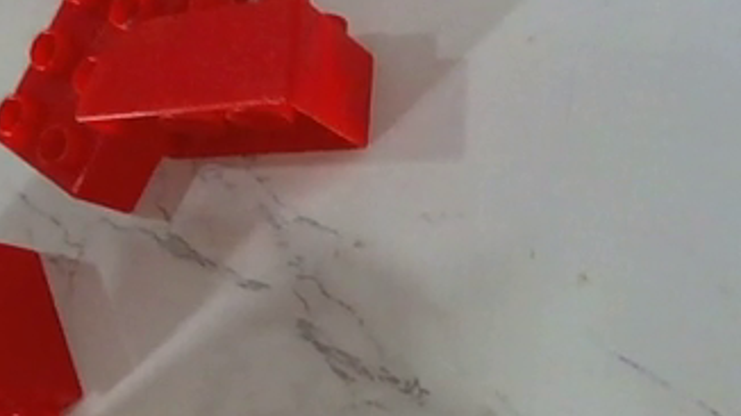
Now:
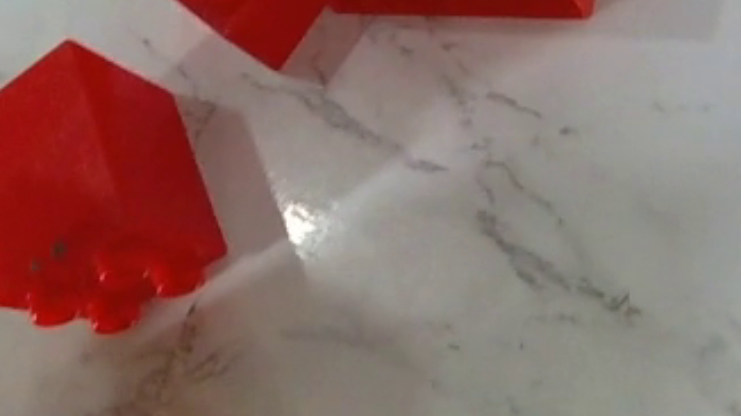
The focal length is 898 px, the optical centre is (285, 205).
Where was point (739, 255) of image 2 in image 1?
[497, 336]
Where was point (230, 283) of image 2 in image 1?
[107, 403]
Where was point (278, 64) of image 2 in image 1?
[129, 208]
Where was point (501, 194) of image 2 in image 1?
[313, 303]
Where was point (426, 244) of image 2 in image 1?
[260, 352]
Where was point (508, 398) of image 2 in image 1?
out of view
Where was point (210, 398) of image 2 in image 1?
out of view
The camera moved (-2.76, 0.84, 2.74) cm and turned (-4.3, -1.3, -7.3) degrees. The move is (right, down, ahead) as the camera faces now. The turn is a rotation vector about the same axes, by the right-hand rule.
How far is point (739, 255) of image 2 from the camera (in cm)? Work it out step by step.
Same point in image 1: (497, 336)
Lens distortion: small
Corrected for the turn = (497, 336) rotated by (4.3, 1.3, 7.3) degrees = (502, 295)
Disparity in x = 502 - 739 = -237 px
Pixels from centre = 502 - 285 = 217 px
Depth = (focal length · move right - pixels from centre · move ahead) / disparity = (898 · (-2.76) - 217 · 2.74) / (-237) = (-2478.48 - 594.58) / (-237) = -3073.06 / (-237) = 13.0 cm
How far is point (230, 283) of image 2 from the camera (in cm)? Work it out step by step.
Same point in image 1: (107, 403)
Lens distortion: small
Corrected for the turn = (107, 403) rotated by (4.3, 1.3, 7.3) degrees = (111, 310)
Disparity in x = 111 - 230 = -119 px
Pixels from centre = 111 - 285 = -174 px
Depth = (focal length · move right - pixels from centre · move ahead) / disparity = (898 · (-2.76) - (-174) · 2.74) / (-119) = (-2478.48 - (-476.76)) / (-119) = -2001.72 / (-119) = 16.8 cm
